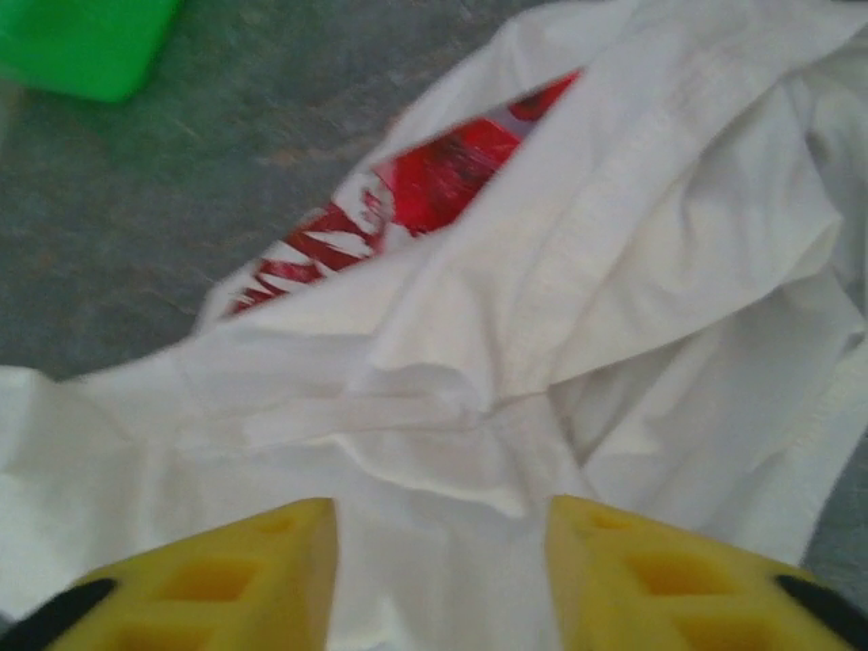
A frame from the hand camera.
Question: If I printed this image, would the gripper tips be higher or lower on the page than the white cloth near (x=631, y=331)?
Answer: Lower

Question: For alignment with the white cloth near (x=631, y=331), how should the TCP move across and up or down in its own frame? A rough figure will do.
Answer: Right: 2 inches and up: 0 inches

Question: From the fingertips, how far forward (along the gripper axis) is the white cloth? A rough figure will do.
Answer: 3 inches

